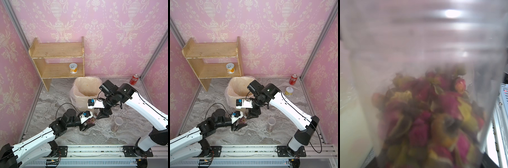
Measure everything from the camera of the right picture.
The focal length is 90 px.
Are the camera and point [504, 115] separated by more than 100 mm? (Y/N) Answer: Y
Point [496, 156]: more than 400 mm from the lens or not? (Y/N) Answer: N
Which has more distance from the camera: point [498, 90] or point [500, 132]? Answer: point [498, 90]
